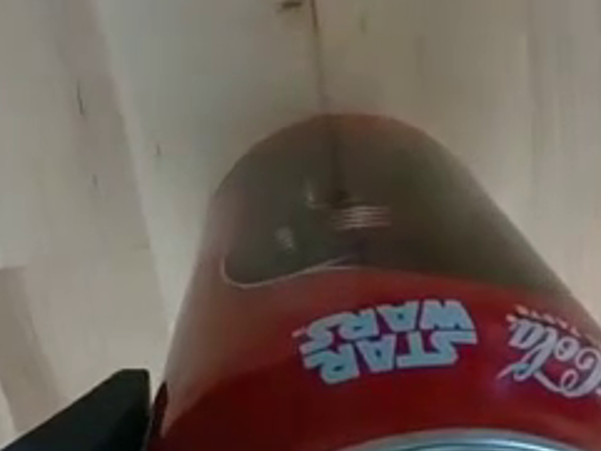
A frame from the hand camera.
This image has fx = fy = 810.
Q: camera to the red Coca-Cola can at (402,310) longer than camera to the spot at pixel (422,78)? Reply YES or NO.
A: NO
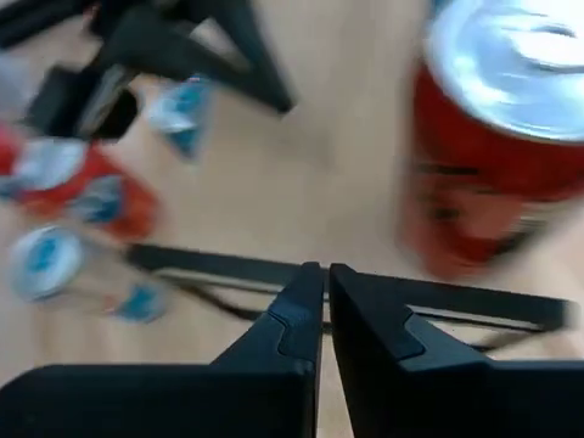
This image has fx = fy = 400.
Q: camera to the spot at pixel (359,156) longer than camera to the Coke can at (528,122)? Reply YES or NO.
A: YES
